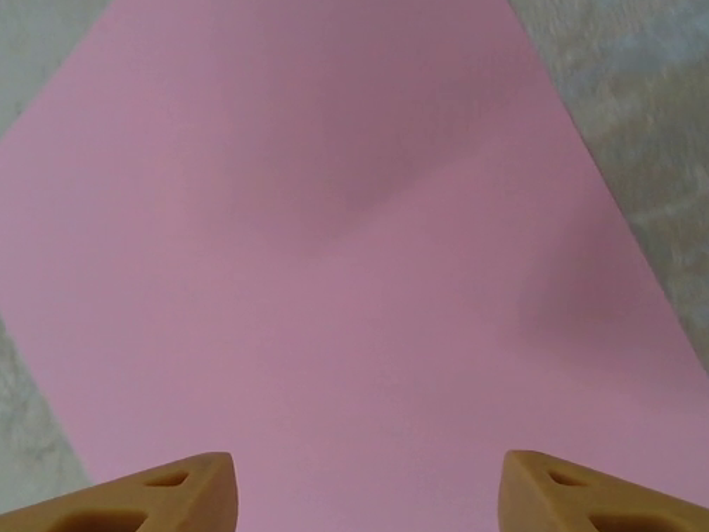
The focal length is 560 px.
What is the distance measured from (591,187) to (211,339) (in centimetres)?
10.5

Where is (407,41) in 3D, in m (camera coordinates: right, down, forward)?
(0.011, -0.045, 0.111)

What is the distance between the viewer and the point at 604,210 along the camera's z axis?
101 millimetres

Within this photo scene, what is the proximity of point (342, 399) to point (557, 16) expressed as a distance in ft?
0.32

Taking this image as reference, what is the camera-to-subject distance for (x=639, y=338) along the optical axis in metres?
0.10

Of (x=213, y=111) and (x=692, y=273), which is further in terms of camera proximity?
(x=213, y=111)

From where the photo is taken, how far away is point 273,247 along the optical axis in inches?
5.42

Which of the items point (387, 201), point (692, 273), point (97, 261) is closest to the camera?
point (692, 273)

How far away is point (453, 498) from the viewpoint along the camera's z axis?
0.13 metres

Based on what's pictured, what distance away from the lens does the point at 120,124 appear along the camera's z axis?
15.1 cm

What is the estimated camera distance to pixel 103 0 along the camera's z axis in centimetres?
14.4

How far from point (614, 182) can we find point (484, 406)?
5.4 centimetres

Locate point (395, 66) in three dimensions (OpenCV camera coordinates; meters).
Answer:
(0.008, -0.040, 0.113)

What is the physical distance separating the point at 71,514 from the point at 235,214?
3.27 inches

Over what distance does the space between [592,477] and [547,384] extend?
0.116 feet

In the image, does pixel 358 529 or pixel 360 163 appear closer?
pixel 360 163

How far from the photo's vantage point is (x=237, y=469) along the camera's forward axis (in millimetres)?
163

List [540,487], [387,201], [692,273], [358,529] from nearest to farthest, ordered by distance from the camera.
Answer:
[540,487] → [692,273] → [387,201] → [358,529]

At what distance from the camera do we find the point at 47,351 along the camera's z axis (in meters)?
0.19

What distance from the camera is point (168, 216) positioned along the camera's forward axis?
15.1 centimetres

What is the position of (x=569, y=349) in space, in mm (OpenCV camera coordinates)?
(43, 17, 110)

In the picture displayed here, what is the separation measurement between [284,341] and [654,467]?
0.289 feet

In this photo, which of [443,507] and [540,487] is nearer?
[540,487]
